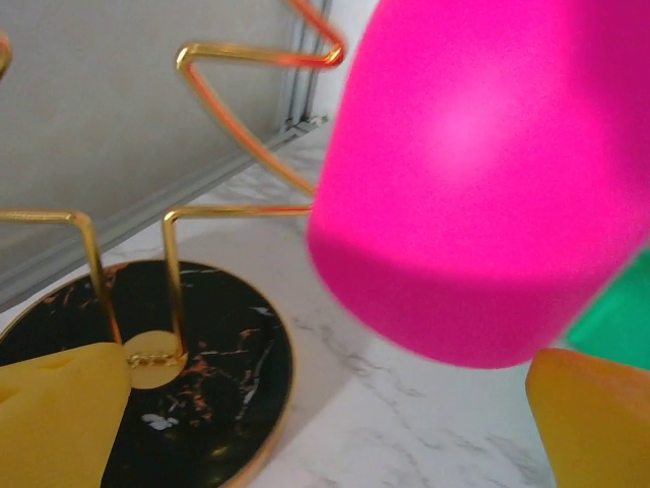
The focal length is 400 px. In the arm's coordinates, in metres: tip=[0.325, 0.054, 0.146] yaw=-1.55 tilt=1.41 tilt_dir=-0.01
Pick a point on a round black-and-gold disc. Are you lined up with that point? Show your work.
Round black-and-gold disc: at (201, 431)
Going straight down, the gripper lands: below the image
Offset right in the image ≈ -0.036 m
Offset up in the image ≈ 0.033 m
Image right, in the arm's axes = (cos(yaw), sin(yaw)) = (cos(-1.55), sin(-1.55)) = (0.021, -1.000)
Image up, in the arm's axes = (-sin(yaw), cos(yaw)) = (1.000, 0.021)
Move = offset right · image right + offset up · image up = -0.036 · (0.021, -1.000) + 0.033 · (1.000, 0.021) = (0.032, 0.037) m
Goal = tip + move = (0.325, 0.054) + (0.032, 0.037) = (0.357, 0.091) m
Length of the move = √(0.032² + 0.037²) = 0.049 m
Lined up (within 0.02 m)? 0.049 ≥ 0.02, so no
